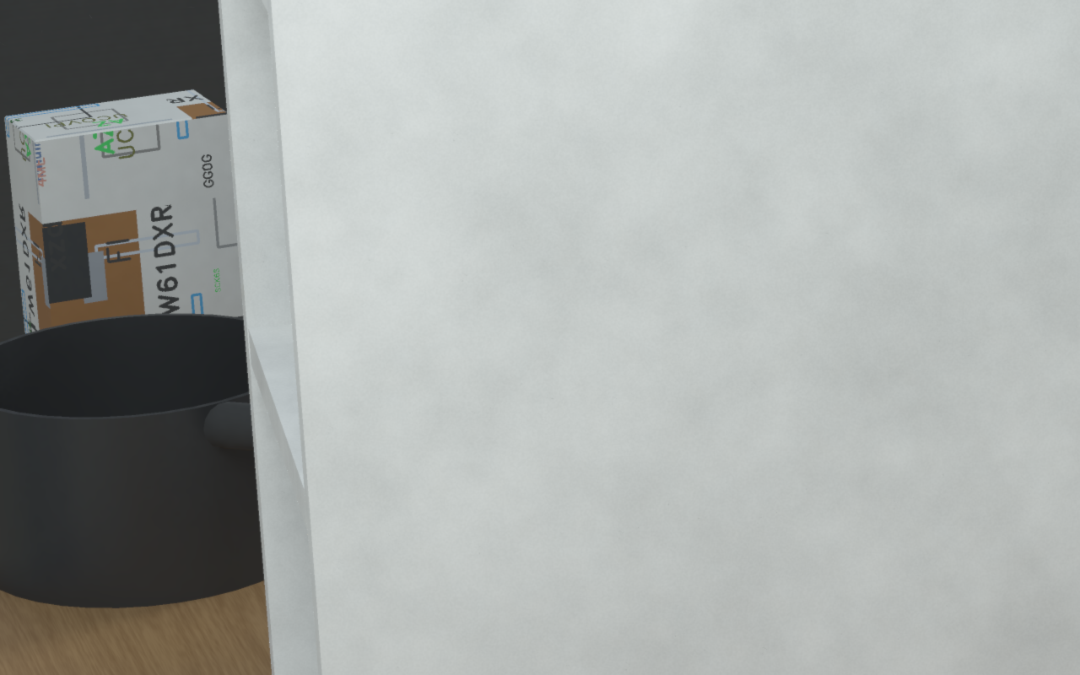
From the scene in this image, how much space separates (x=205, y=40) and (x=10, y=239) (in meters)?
0.18

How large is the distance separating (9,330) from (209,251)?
495 mm

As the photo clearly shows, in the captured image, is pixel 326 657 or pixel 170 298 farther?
pixel 170 298

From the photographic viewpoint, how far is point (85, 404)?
6.706ft

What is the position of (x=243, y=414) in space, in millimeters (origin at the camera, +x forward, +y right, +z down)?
(1866, -137, 36)

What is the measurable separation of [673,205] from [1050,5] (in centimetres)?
14.8

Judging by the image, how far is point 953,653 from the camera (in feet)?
4.82

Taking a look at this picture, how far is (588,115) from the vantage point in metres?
1.39

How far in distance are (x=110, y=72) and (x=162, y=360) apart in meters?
0.56

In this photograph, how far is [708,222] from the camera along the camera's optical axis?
140.6 cm

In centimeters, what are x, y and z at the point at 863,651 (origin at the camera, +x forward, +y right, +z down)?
(146.2, 11.7, 11.4)

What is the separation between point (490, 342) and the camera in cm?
140.5

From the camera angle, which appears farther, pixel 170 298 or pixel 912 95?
pixel 170 298

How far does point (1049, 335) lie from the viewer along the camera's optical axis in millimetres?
1439

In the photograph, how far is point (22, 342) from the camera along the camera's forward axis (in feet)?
6.61

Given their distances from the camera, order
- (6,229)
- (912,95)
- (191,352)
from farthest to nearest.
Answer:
1. (6,229)
2. (191,352)
3. (912,95)

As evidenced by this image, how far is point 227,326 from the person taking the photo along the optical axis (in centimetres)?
202.9
